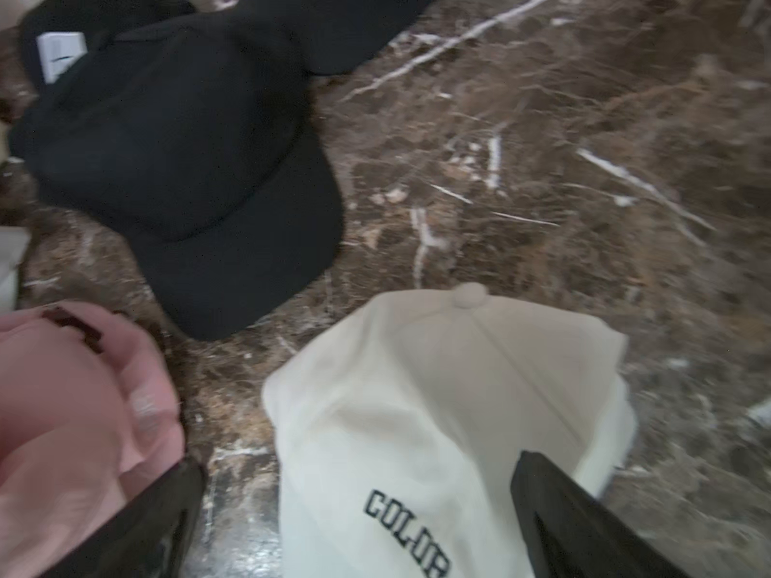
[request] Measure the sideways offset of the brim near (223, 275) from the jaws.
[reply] 0.104m left.
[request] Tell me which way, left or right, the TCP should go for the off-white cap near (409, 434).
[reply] Right.
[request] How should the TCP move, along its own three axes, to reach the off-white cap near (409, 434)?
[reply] 0.024m right, 0.050m down, 0.055m forward.
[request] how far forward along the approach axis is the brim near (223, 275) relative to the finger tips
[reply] 0.154m.
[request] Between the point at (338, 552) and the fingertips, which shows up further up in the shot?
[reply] The fingertips.
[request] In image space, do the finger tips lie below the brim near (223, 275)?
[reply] Yes.
